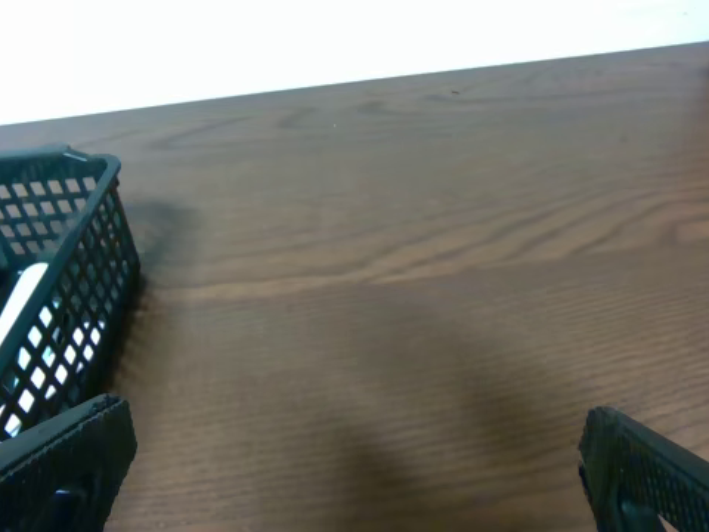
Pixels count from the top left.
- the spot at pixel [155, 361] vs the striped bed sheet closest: no striped bed sheet in view
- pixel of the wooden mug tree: no wooden mug tree visible
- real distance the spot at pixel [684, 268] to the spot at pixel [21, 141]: 634 mm
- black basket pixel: [48, 281]
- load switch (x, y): not visible
